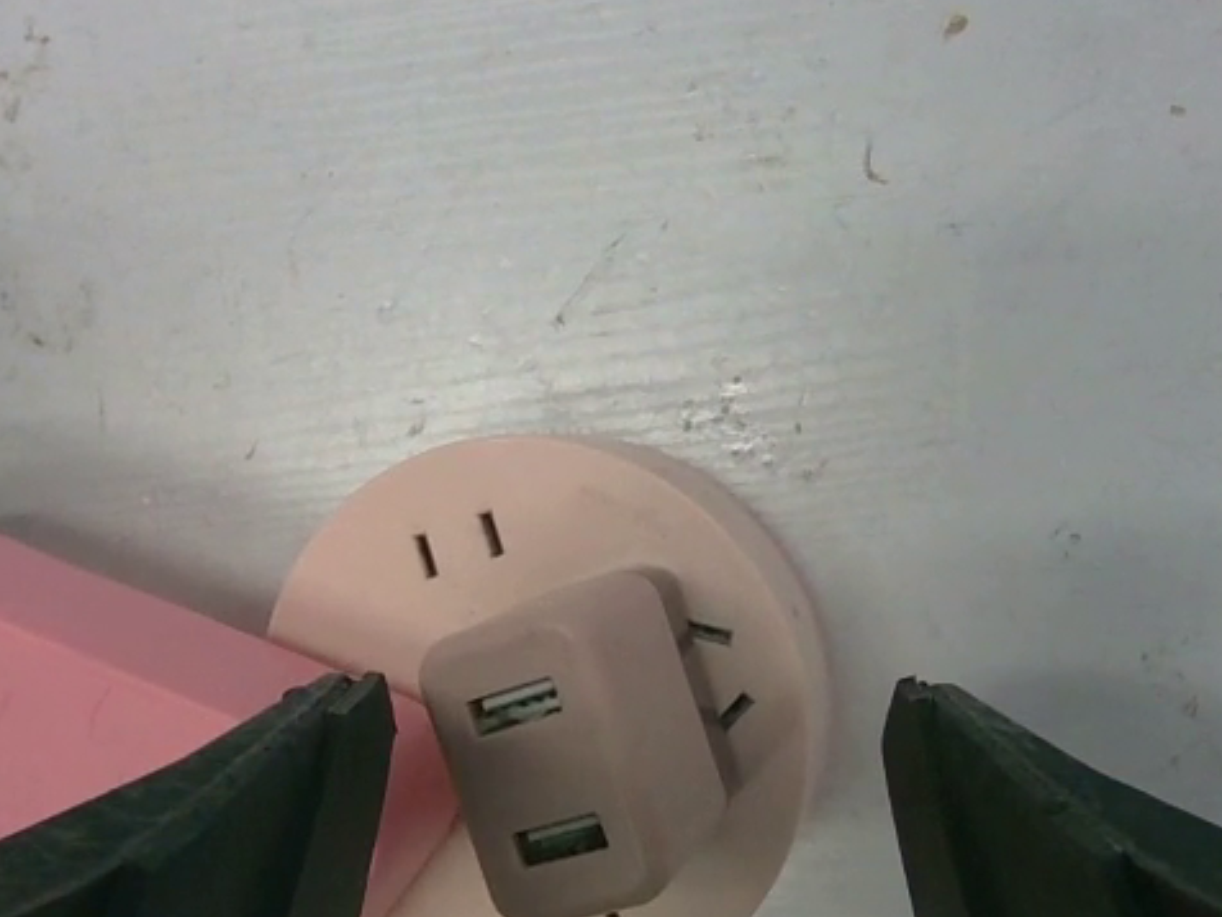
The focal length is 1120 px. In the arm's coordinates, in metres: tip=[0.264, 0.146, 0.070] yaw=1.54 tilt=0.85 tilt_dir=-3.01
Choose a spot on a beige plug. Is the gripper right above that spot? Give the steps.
Beige plug: pixel (576, 728)
Where the gripper would land: (632, 693)
Offset right in the picture ≈ -0.007 m
Offset up in the picture ≈ -0.004 m
Picture right, in the arm's axes = (cos(yaw), sin(yaw)) = (cos(1.54), sin(1.54)) = (0.031, 1.000)
Picture up, in the arm's axes = (-sin(yaw), cos(yaw)) = (-1.000, 0.031)
Move = offset right × picture right + offset up × picture up = -0.007 × (0.031, 1.000) + (-0.004) × (-1.000, 0.031) = (0.004, -0.007) m
Target = tip + move = (0.264, 0.146) + (0.004, -0.007) = (0.268, 0.139) m
Length of the move = √(0.004² + (-0.007)²) = 0.008 m
Lined up (within 0.02 m)? 0.008 < 0.02, so yes
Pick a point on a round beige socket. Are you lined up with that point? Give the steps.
Round beige socket: pixel (514, 515)
Where the gripper would land: (632, 693)
Offset right in the picture ≈ -0.027 m
Offset up in the picture ≈ 0.024 m
Picture right, in the arm's axes = (cos(yaw), sin(yaw)) = (cos(1.54), sin(1.54)) = (0.031, 1.000)
Picture up, in the arm's axes = (-sin(yaw), cos(yaw)) = (-1.000, 0.031)
Move = offset right × picture right + offset up × picture up = -0.027 × (0.031, 1.000) + 0.024 × (-1.000, 0.031) = (-0.025, -0.026) m
Target = tip + move = (0.264, 0.146) + (-0.025, -0.026) = (0.239, 0.120) m
Length of the move = √((-0.025)² + (-0.026)²) = 0.036 m
Lined up (within 0.02 m)? 0.036 ≥ 0.02, so no
